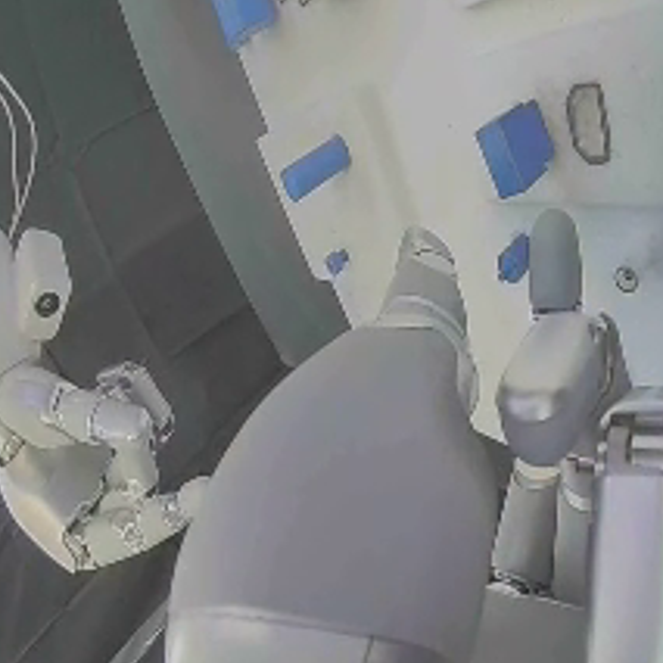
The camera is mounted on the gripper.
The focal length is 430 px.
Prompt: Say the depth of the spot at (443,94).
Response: Roughly 17.0 cm.

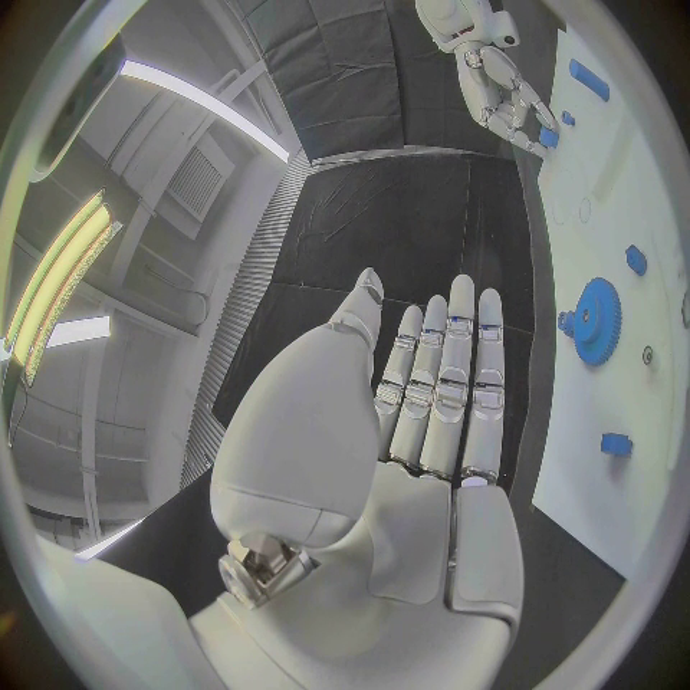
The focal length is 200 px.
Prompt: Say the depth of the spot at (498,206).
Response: Roughly 63.8 cm.

